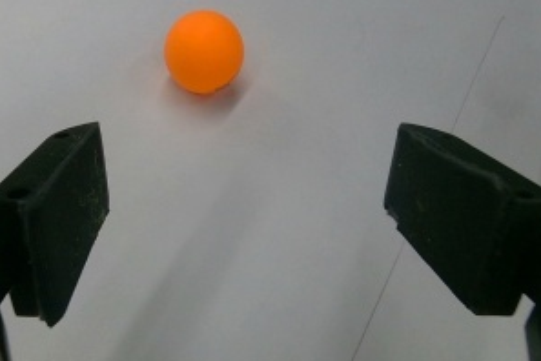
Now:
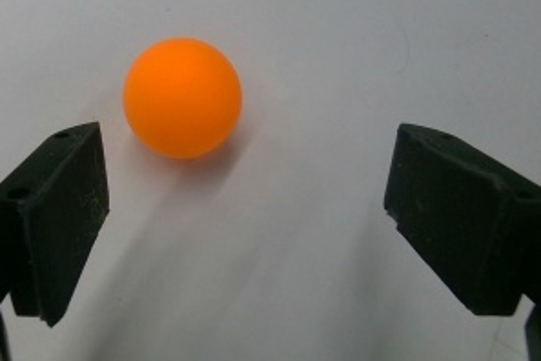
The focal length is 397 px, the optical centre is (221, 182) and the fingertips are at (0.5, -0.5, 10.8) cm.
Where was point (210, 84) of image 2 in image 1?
[223, 42]
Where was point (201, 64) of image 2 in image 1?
[218, 27]
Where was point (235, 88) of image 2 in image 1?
[240, 46]
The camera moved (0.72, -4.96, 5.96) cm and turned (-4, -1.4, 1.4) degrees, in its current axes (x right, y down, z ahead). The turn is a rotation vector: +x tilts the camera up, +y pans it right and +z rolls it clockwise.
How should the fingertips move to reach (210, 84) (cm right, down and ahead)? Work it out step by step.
In image 1: (223, 42)
Lens distortion: small
Corrected for the turn = (223, 42) rotated by (4, 1.4, -1.4) degrees = (229, 10)
Disparity in y = 10 - 84 = -74 px
Pixels from centre = 10 - 182 = -172 px
Depth = (focal length * move down - pixels from centre * move ahead) / disparity = (397 * (-4.96) - (-172) * 5.96) / (-74) = (-1969.12 - (-1025.12)) / (-74) = -944 / (-74) = 12.8 cm
Right of the camera = (x - centre x) * depth / focal length = (210 - 221) * 12.8 / 397 = -0.4 cm
Down from the camera = (y - centre y) * depth / focal length = (84 - 182) * 12.8 / 397 = -3.2 cm
From the fingertips = (right, down, depth) - fingertips = (-0.4, -3.2, 12.8) - (0.5, -0.5, 10.8) = (-0.9, -2.7, 2.0) cm
Would the fingertips close on that exact spot? no
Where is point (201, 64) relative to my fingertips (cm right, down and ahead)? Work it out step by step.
In image 1: (218, 27)
Lens distortion: small
Corrected for the turn = (218, 27) rotated by (4, 1.4, -1.4) degrees = (224, -6)
Disparity in y = -6 - 64 = -70 px
Pixels from centre = -6 - 182 = -188 px
Depth = (focal length * move down - pixels from centre * move ahead) / disparity = (397 * (-4.96) - (-188) * 5.96) / (-70) = (-1969.12 - (-1120.48)) / (-70) = -848.64 / (-70) = 12.1 cm
Right of the camera = (x - centre x) * depth / focal length = (201 - 221) * 12.1 / 397 = -0.6 cm
Down from the camera = (y - centre y) * depth / focal length = (64 - 182) * 12.1 / 397 = -3.6 cm
From the fingertips = (right, down, depth) - fingertips = (-0.6, -3.6, 12.1) - (0.5, -0.5, 10.8) = (-1.1, -3.1, 1.3) cm
Would the fingertips close on that exact spot? no
